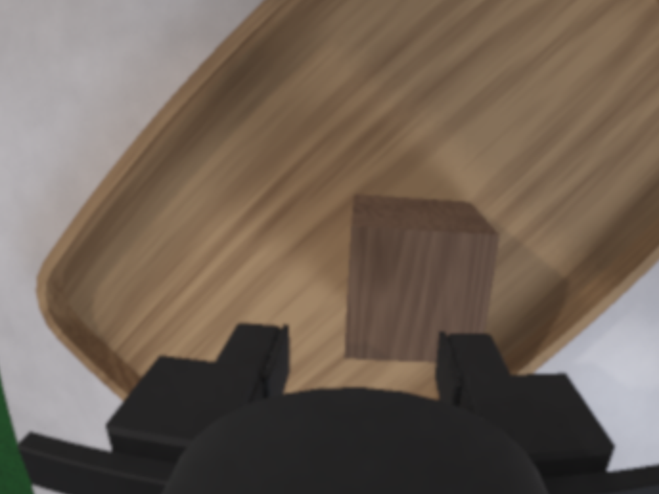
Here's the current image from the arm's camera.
- depth from camera for the point at (18, 316)
In inches, please.
- 8.8 inches
- What's the range from the camera to the tray at (418, 90) (inches)?
- 7.0 inches
- Depth to the cube at (416, 276), please. In inches, please.
- 6.0 inches
- Could you figure out which of the point at (152, 29) and the point at (173, 370) is farther away?
- The point at (152, 29)
- How far does the camera sit from the point at (309, 246) (inches)?
- 7.8 inches
- Which one is closer to the lens, the point at (468, 48) or the point at (119, 305), in this image?
- The point at (468, 48)
